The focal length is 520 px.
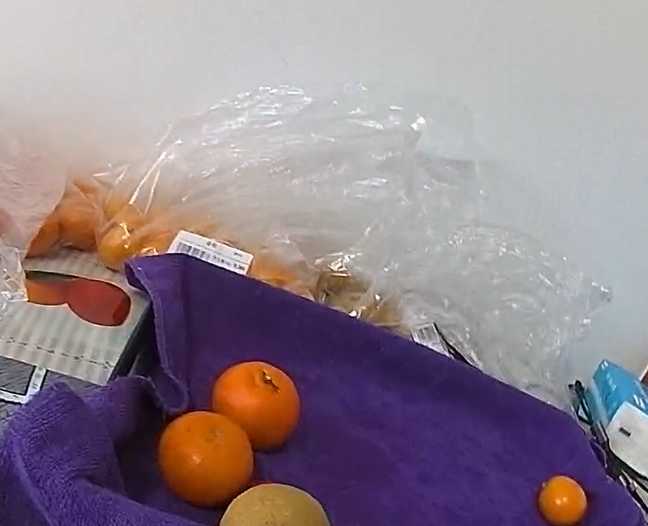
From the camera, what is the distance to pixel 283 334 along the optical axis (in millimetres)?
324

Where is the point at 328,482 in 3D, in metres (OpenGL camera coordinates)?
(0.003, -0.104, -0.234)

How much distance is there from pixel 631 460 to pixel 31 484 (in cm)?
54.2

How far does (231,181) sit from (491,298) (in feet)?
0.80

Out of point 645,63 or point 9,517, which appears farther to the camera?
point 645,63

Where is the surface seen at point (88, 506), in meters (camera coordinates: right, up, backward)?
(-0.071, -0.070, -0.131)

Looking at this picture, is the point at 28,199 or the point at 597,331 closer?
the point at 28,199

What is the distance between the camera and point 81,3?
35.9cm

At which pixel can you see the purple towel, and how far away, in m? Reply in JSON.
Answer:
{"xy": [417, 414], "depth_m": 0.333}

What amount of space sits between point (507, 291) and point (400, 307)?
123 mm

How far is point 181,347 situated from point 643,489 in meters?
0.47

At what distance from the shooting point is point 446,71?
0.44 meters

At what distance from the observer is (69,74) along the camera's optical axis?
37.9 centimetres

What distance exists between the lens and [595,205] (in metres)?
0.52

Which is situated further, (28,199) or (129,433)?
(28,199)

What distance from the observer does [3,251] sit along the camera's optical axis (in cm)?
21.3

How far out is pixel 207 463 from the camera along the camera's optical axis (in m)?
0.18

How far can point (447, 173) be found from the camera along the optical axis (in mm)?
460
